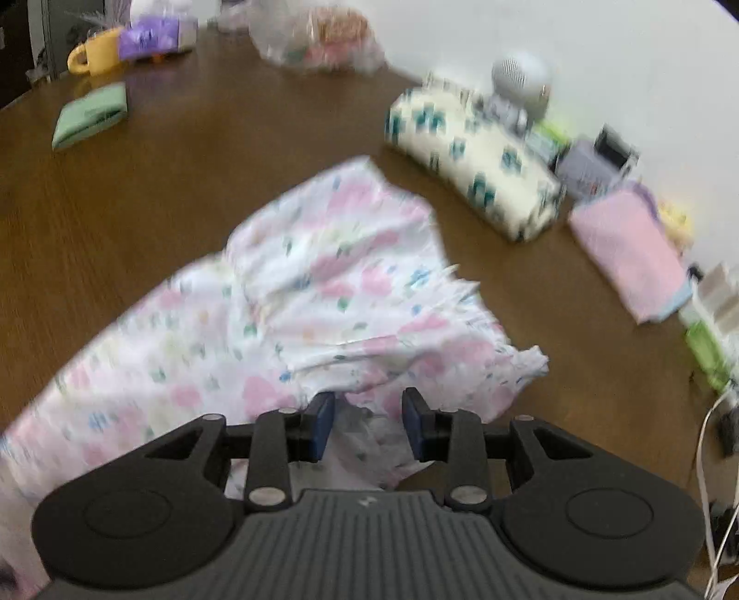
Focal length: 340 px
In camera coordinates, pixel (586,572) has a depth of 3.3 cm.
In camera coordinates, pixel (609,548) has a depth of 3.6 cm.
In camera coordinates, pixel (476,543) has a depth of 4.3 cm.
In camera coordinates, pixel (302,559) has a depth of 4.0 cm.
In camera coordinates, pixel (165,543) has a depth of 3.8 cm.
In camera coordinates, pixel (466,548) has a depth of 4.3 cm.
